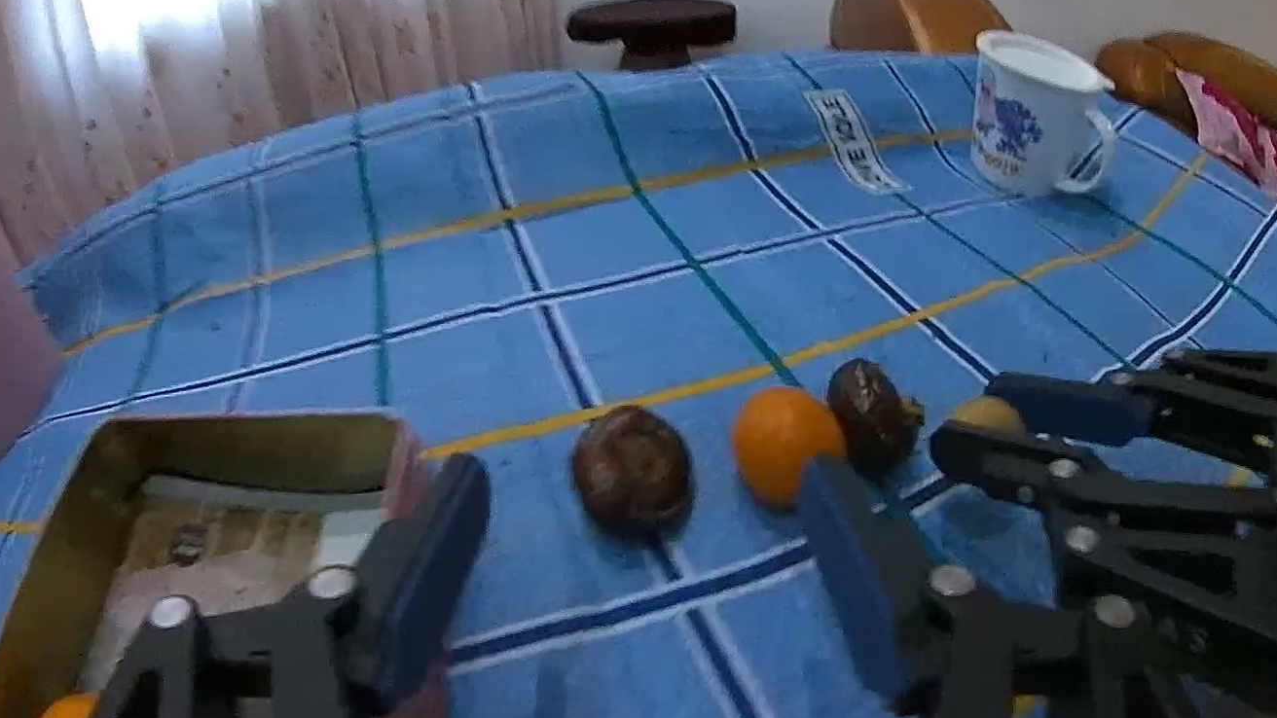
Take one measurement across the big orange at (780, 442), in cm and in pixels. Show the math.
Real size ≈ 3.5 cm
Edge pixels: (743, 480), (822, 401)
Apparent size = √((822 - 743)² + (480 - 401)²) = 112 px
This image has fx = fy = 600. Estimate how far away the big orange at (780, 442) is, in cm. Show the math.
Depth = focal length · real size / apparent size = 600 · 3.5 / 112 = 18.8 cm
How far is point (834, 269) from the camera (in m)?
0.283
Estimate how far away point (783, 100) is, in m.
0.370
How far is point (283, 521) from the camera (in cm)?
17.6
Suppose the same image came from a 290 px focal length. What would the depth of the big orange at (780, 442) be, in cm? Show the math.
Depth = focal length · real size / apparent size = 290 · 3.5 / 112 = 9.1 cm
